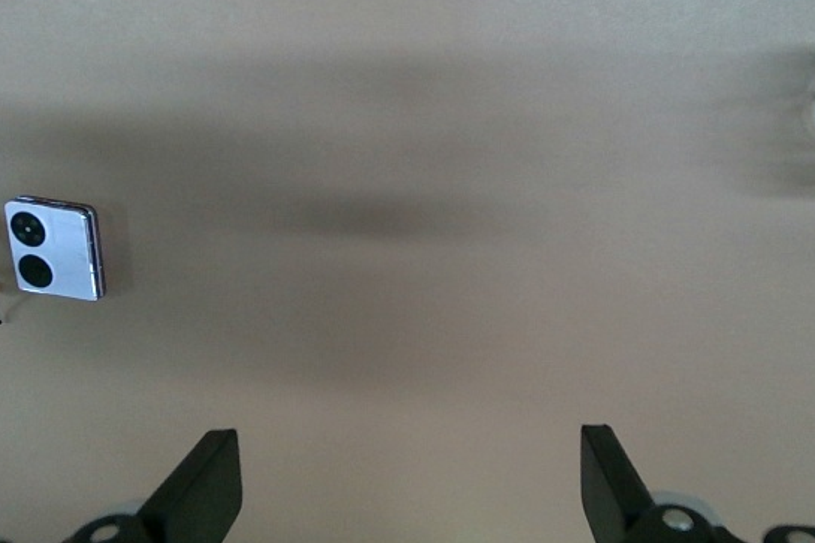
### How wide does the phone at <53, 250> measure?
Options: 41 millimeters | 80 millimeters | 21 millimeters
80 millimeters

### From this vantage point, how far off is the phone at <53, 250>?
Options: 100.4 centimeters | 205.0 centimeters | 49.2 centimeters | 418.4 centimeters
49.2 centimeters

